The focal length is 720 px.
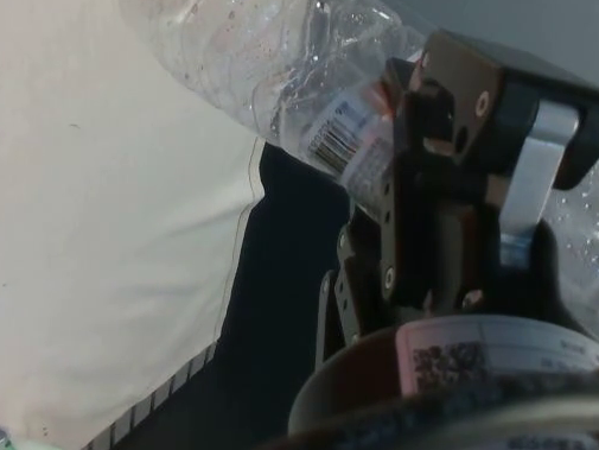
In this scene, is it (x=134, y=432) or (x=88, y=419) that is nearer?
(x=88, y=419)

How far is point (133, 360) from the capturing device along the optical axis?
963 mm

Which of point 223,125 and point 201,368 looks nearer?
point 223,125

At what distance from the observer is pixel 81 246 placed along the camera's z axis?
0.681 meters

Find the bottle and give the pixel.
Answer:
(273, 25)

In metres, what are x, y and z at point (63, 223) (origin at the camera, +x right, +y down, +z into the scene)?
(-0.206, -0.001, 0.636)

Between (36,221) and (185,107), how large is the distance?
16.8 cm

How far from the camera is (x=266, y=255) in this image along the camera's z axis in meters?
1.135

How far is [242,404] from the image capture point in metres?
1.208

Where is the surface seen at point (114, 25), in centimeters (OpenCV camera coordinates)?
(-13.5, -14.5, 52.9)

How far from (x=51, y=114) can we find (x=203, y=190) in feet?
0.929

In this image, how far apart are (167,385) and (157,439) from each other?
0.099 meters

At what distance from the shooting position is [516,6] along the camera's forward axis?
1.175 metres

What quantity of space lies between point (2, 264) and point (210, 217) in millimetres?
293

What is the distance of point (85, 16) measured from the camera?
0.500m

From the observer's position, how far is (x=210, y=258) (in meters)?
0.945

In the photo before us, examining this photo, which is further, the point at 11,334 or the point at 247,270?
the point at 247,270

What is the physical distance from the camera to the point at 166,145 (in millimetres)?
687
